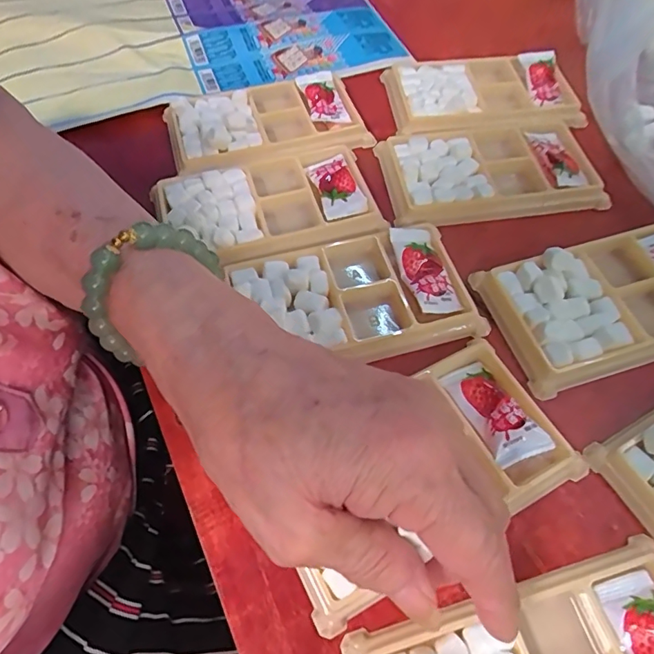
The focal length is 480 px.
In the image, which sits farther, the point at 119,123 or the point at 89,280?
the point at 119,123

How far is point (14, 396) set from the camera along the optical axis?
0.240 metres

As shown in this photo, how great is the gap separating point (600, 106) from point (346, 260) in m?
0.216

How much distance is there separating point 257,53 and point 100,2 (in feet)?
0.553

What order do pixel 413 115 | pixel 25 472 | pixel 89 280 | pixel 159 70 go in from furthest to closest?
1. pixel 159 70
2. pixel 413 115
3. pixel 25 472
4. pixel 89 280

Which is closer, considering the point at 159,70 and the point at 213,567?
the point at 213,567

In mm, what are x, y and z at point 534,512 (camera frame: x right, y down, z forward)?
(93, 82, 212)

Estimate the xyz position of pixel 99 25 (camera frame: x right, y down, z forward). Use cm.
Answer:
(-19.2, -25.5, 40.1)

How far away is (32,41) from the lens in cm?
40.1

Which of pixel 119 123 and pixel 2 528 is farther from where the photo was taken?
pixel 119 123

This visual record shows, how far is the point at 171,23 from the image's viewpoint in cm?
41.4

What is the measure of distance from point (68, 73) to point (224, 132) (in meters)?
0.169

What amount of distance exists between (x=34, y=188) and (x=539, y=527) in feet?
0.876

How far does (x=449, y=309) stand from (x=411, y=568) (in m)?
0.141

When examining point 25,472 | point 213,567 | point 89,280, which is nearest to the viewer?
point 89,280

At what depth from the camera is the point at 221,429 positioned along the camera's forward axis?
14.0cm

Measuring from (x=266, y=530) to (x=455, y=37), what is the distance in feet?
1.940

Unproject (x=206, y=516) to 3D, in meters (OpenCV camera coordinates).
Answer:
(-0.054, 0.085, 0.213)

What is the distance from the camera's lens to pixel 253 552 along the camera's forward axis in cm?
20.5

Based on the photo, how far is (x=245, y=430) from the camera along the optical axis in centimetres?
13.7

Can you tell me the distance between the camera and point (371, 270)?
0.272 metres

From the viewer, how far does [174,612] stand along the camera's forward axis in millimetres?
356

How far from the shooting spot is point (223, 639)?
349 millimetres
